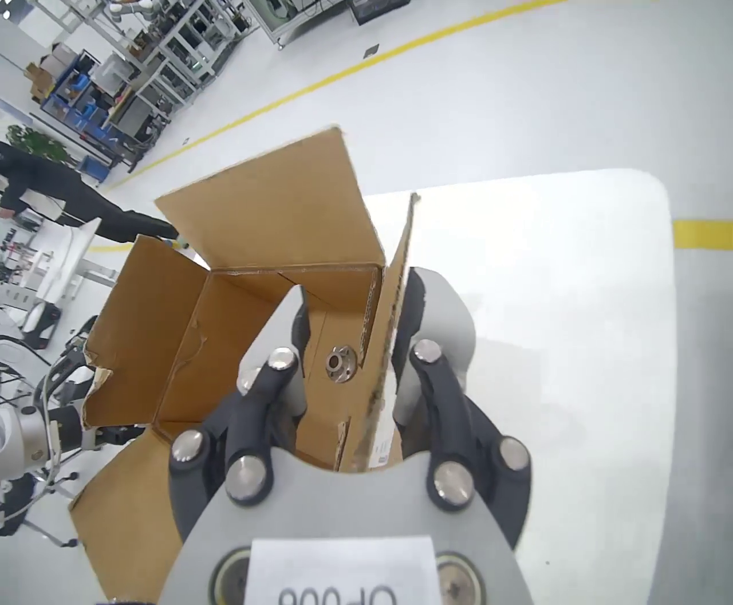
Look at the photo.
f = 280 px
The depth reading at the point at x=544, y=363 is 30 centimetres.
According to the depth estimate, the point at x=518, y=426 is 29 centimetres from the camera.
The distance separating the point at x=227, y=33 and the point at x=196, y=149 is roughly 240 centimetres.
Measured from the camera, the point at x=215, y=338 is 42 centimetres away.
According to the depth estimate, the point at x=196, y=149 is 304 centimetres from the camera.
